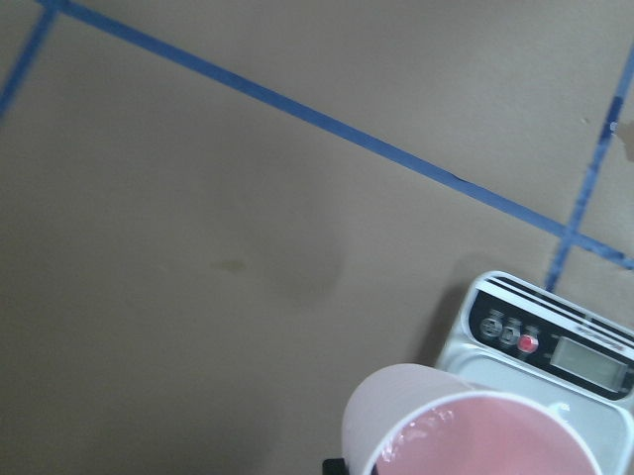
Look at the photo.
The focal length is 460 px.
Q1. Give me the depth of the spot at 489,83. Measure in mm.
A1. Depth: 341 millimetres.

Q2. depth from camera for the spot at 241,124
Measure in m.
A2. Roughly 0.318 metres from the viewpoint.

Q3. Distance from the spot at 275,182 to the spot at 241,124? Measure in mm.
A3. Roughly 47 millimetres in a straight line.

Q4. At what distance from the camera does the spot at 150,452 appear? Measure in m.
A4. Somewhere near 0.307 metres.

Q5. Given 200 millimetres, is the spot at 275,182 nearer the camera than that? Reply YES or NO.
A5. NO

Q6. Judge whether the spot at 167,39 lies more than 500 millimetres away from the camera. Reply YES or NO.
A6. NO

